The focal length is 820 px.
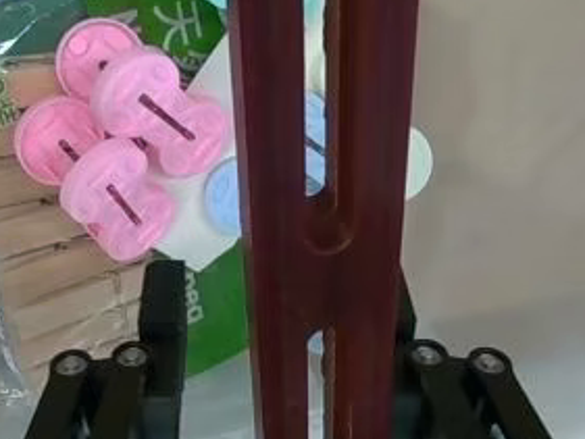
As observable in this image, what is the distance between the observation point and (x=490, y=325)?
376 millimetres

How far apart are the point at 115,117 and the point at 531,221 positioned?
0.667 feet

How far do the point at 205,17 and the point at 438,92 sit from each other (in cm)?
10.1

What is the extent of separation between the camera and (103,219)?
0.222m

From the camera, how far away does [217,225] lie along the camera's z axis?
257 mm

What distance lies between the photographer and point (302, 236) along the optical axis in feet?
0.372

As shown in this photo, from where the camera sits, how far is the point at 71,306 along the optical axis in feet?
0.839

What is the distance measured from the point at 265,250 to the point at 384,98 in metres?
0.026

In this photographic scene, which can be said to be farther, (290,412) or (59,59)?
(59,59)

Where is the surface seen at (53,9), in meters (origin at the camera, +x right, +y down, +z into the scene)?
(-0.065, -0.057, 0.216)

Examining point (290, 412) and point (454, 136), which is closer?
point (290, 412)

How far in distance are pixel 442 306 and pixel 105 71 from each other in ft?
0.679

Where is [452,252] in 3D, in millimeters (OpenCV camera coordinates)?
(65, 14, 345)

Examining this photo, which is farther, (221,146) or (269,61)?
(221,146)

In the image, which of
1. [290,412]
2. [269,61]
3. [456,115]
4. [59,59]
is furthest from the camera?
[456,115]

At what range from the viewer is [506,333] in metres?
0.382

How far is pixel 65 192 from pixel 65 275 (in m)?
0.049

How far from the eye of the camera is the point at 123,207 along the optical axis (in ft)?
0.734

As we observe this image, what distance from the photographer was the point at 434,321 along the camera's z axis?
364 millimetres

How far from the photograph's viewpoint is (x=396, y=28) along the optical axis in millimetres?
100

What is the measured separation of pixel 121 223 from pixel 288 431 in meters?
0.108

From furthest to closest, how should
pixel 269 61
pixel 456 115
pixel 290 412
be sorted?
pixel 456 115 > pixel 290 412 > pixel 269 61

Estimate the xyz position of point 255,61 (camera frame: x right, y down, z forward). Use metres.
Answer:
(-0.005, -0.019, 0.098)
